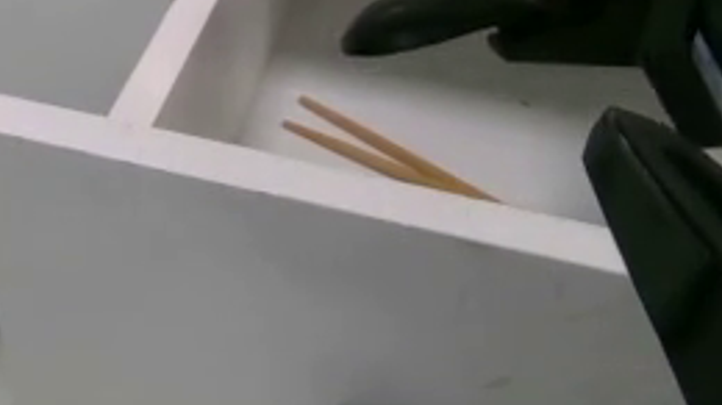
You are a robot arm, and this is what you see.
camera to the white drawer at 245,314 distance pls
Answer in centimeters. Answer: 31.3cm
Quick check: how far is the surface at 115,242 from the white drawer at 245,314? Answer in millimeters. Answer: 52mm
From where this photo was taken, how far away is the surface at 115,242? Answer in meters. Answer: 0.298m
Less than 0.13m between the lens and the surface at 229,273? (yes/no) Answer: no
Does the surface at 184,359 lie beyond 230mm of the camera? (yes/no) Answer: yes
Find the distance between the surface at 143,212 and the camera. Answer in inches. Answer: 11.2in
